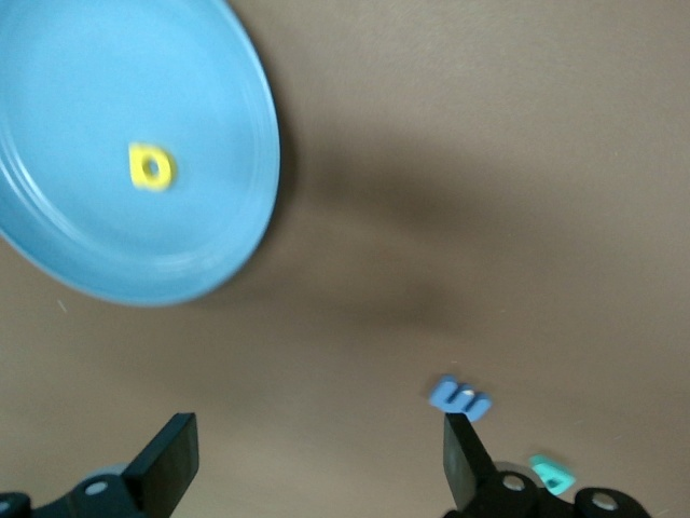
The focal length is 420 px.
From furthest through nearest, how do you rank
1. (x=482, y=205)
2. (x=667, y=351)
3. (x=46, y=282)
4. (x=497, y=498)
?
1. (x=46, y=282)
2. (x=667, y=351)
3. (x=482, y=205)
4. (x=497, y=498)

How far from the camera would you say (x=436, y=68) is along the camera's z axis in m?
0.216

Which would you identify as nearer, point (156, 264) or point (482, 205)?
point (482, 205)

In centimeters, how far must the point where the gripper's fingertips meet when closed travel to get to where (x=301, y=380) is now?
14.3

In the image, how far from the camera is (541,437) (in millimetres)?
297

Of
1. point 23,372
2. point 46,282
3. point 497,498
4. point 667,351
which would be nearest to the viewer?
point 497,498

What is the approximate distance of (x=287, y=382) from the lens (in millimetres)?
306

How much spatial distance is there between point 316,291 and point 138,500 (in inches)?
6.86

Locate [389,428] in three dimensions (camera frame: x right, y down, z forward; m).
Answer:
(0.031, 0.123, 0.311)

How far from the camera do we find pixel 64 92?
0.236 metres

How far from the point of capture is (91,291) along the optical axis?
264 mm

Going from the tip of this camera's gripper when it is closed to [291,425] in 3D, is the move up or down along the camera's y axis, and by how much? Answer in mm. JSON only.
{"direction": "down", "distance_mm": 63}

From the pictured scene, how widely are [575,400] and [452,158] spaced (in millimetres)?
187

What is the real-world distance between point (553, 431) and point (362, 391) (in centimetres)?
13.8

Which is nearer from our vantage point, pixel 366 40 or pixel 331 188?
pixel 366 40

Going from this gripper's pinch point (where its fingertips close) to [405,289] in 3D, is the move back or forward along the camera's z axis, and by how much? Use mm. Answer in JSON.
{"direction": "forward", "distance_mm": 102}

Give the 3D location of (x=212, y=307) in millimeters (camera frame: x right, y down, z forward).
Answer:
(-94, 30, 288)

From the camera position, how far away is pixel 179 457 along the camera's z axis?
134mm

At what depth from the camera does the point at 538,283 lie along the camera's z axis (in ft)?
0.833

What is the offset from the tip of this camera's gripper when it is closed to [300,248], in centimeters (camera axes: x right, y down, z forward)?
(-2.0, -7.2, 10.0)

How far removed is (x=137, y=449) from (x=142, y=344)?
0.110 metres

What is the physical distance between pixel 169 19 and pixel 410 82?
128mm

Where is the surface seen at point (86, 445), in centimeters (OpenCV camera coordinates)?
(-22.6, 15.7, 35.8)

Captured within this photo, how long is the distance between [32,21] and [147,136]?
77mm

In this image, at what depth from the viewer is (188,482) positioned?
0.143 m

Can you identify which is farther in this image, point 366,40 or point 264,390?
point 264,390

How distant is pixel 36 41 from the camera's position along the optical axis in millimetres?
225
